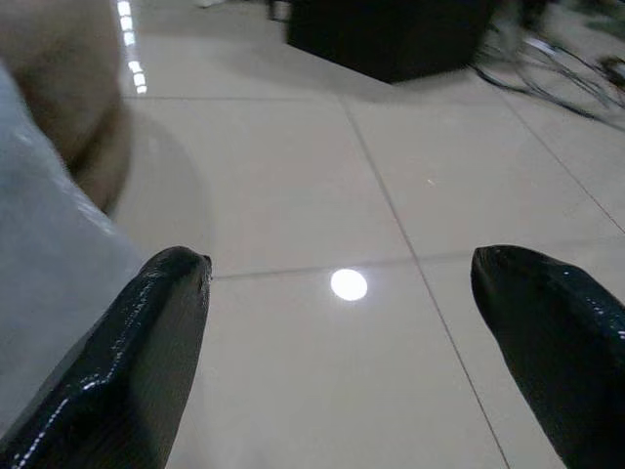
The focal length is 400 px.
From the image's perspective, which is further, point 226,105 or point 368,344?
point 226,105

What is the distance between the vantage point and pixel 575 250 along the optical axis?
0.838 m

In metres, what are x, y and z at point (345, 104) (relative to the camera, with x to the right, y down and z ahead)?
(0.080, -0.335, 1.039)

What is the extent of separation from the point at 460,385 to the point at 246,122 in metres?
0.692

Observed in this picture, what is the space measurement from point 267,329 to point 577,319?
1.812 feet

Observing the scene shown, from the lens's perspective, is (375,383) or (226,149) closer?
(375,383)

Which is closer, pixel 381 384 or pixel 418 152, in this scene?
pixel 381 384

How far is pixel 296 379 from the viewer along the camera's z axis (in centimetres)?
54.9

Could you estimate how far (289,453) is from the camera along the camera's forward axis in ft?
1.599

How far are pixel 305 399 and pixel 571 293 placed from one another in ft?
1.689

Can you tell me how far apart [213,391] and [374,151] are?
0.632 meters

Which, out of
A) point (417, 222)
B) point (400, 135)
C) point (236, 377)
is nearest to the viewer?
point (236, 377)

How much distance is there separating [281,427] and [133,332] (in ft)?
1.644

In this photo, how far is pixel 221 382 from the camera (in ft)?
1.732

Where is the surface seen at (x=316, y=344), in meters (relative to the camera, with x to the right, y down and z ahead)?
(0.003, 0.167, 0.589)

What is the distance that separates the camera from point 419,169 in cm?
91.6

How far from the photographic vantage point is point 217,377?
531 millimetres

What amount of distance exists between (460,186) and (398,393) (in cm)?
52.2

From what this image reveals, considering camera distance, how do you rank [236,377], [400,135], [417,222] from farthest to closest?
[400,135] > [417,222] > [236,377]

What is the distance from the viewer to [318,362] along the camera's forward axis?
57.1cm

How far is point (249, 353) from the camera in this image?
0.561 m

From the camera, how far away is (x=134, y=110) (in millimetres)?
885

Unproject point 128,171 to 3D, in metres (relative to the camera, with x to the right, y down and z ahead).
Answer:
(-0.367, -0.119, 0.777)
